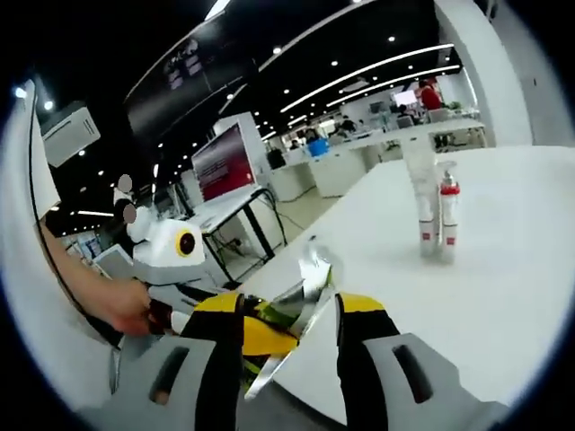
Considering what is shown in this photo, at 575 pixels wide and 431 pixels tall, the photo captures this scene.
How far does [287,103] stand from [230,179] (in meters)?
4.987

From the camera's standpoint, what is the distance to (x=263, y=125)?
4912 millimetres

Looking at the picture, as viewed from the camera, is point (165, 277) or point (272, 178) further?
point (272, 178)

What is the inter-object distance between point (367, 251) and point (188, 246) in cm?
36.7

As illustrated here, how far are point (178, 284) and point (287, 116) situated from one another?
5524mm

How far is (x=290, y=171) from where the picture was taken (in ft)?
12.305

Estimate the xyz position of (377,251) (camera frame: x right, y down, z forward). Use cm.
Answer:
(19.6, 8.8, 38.4)

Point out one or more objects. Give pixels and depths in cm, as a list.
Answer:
- table (382, 247): 39.2 cm

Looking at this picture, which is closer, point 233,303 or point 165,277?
point 233,303

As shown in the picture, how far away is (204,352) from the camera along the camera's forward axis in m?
0.051

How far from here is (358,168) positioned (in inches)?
108.55

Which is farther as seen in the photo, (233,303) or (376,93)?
(376,93)

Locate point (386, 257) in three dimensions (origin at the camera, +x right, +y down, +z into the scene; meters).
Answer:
(0.205, 0.095, 0.356)

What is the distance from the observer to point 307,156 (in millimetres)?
3266

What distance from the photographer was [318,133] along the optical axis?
4.521 meters

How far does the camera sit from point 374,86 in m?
4.192

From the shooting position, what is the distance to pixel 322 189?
315.5 cm

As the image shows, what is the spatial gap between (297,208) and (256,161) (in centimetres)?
184.2
